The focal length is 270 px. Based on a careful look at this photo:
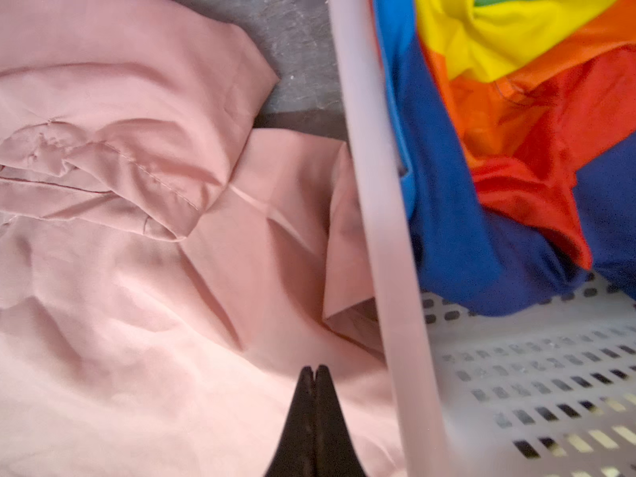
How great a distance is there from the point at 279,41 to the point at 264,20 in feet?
0.06

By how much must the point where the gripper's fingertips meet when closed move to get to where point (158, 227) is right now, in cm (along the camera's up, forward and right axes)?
(5.4, 5.2, -8.6)

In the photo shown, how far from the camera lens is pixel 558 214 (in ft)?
0.41

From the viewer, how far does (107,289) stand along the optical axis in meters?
0.15

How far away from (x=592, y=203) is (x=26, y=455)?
0.35 metres

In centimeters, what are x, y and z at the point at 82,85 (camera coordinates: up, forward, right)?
(7.9, 14.1, -13.0)

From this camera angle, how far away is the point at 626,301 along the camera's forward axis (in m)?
0.17

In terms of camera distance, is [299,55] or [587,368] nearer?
[587,368]

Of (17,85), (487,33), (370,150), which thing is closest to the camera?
(370,150)

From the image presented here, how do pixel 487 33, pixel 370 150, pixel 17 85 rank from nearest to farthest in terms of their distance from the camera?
pixel 370 150
pixel 487 33
pixel 17 85

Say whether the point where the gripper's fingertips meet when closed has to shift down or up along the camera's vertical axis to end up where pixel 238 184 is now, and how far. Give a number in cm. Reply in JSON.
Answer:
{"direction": "up", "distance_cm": 7.9}

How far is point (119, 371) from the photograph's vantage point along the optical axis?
6.12 inches

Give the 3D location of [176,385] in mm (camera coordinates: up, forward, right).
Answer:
(-81, 157, -83)

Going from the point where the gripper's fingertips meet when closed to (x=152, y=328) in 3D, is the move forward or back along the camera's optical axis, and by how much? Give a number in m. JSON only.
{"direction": "forward", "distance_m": 0.059}

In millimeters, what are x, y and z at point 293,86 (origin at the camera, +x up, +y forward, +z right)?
(103, 191, -18)

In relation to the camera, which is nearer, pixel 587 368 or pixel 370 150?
pixel 370 150

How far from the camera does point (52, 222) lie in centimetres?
15.4

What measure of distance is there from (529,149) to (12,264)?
0.969 feet

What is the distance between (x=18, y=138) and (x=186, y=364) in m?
0.16

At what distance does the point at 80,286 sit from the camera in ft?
0.51

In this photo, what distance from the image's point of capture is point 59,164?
144mm

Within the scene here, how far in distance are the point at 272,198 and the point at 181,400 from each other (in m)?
0.12

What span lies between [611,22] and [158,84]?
0.24 meters

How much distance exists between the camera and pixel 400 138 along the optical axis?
83 mm

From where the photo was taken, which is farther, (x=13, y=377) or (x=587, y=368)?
(x=13, y=377)

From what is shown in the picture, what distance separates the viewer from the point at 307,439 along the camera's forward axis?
0.07 meters

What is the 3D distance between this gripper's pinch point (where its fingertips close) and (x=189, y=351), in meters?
0.10
